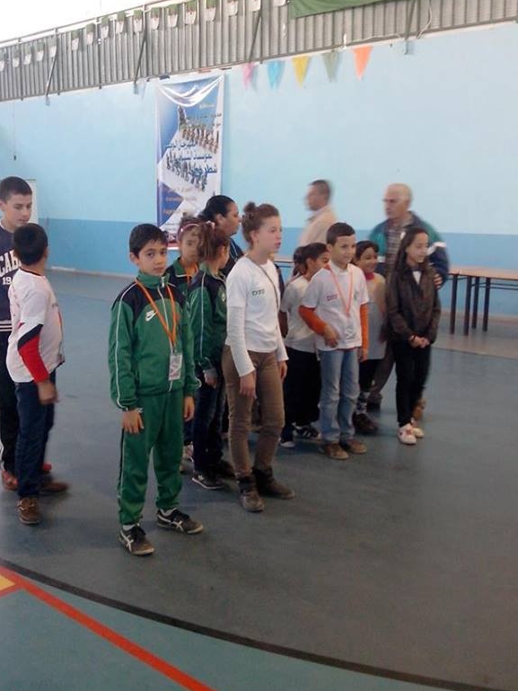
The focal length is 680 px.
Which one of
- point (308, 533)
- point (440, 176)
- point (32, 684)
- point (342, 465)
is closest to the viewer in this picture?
point (32, 684)

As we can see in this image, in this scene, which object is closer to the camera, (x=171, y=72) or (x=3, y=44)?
(x=171, y=72)

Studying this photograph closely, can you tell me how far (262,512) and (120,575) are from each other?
75 cm

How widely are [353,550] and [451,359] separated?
3.57 meters

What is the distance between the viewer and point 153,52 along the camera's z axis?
10808 millimetres

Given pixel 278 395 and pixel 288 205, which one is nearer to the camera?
pixel 278 395

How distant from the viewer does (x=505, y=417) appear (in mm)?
4349

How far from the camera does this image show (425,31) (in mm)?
7966

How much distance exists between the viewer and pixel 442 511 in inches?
118

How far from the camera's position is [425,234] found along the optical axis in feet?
12.1

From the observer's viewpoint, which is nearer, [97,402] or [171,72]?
[97,402]

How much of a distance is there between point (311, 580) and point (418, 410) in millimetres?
1929

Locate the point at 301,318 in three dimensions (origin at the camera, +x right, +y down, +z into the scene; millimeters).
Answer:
(230, -147, 3729)

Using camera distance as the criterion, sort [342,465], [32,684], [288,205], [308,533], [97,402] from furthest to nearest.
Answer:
1. [288,205]
2. [97,402]
3. [342,465]
4. [308,533]
5. [32,684]

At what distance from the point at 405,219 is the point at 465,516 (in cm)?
194

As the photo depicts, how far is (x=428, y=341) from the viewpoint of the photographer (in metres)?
3.75

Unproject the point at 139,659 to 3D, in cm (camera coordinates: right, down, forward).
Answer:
(-34, 90, 197)

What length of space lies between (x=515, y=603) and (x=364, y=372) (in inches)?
83.5

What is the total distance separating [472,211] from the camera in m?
7.83

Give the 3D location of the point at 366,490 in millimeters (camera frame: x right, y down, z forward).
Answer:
(501, 673, 3215)

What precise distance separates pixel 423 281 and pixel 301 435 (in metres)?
1.13

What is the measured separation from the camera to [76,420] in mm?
4231

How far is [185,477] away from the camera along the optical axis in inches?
134
